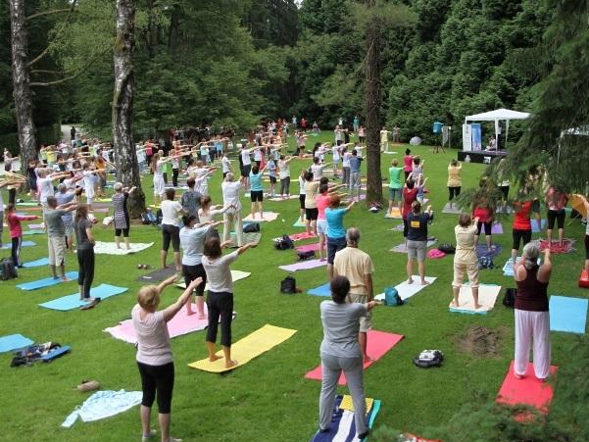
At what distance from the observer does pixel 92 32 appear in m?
33.1

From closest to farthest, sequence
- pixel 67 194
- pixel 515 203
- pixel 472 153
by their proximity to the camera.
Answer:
pixel 515 203 → pixel 67 194 → pixel 472 153

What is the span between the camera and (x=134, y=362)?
947 centimetres

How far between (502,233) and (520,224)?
4122 millimetres

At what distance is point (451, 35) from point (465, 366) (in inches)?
1424

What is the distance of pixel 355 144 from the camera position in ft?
138

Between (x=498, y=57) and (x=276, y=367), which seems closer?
(x=276, y=367)

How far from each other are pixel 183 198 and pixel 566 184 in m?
10.1

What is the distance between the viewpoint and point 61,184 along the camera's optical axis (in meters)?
15.9

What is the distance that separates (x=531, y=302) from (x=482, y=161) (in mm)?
25169

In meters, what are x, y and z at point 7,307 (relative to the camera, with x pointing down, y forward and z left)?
(1.71, 12.45, 5.70)

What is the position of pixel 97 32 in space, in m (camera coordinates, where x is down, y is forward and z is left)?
(-9.96, 33.10, 10.43)

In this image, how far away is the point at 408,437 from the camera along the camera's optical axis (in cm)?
480

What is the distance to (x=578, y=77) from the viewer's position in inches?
213

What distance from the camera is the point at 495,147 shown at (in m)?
32.3

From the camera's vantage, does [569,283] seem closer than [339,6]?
Yes

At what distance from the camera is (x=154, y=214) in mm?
20959

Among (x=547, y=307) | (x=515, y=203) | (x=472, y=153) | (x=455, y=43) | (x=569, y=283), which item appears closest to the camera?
(x=515, y=203)

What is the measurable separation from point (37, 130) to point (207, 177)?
35.9m

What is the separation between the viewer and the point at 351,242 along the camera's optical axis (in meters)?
8.79

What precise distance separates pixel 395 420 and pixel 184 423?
8.25 feet

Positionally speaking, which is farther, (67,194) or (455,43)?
(455,43)

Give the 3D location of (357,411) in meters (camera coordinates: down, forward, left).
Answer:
(2.09, 6.99, -0.69)
